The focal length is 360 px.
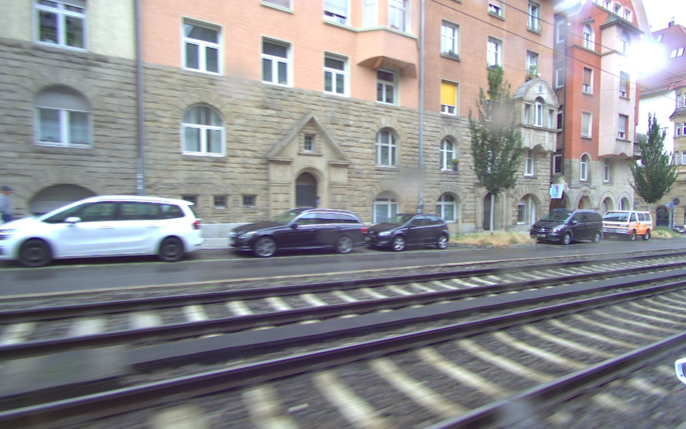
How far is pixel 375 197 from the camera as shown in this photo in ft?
65.6

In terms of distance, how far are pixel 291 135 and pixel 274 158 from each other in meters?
1.40

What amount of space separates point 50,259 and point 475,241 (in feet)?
50.3

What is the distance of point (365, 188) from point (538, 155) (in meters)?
15.6

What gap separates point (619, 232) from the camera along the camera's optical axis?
79.8ft

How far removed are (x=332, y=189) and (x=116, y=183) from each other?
8906 millimetres

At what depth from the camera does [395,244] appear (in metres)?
14.0

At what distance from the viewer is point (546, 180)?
27404mm

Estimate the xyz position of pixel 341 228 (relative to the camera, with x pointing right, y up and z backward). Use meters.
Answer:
(-0.07, -0.48, -12.94)

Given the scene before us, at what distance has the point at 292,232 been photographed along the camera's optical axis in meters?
11.4

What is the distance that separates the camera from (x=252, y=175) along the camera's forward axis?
15657mm

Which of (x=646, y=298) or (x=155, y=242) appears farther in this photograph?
(x=155, y=242)

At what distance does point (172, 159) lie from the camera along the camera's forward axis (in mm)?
14018

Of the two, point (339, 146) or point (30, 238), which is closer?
point (30, 238)

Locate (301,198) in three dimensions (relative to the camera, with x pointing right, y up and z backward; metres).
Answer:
(-2.04, 0.74, -17.55)

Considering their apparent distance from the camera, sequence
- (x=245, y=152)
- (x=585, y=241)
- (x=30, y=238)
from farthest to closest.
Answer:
(x=585, y=241)
(x=245, y=152)
(x=30, y=238)

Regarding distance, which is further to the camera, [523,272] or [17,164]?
[17,164]

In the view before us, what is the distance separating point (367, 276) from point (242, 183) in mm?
9481

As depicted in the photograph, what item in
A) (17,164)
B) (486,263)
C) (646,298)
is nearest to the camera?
(646,298)

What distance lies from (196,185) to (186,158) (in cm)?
108

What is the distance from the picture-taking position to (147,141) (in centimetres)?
1356

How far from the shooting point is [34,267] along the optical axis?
26.5 feet

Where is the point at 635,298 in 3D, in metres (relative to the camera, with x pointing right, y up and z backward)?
(5.68, -1.56, -7.06)
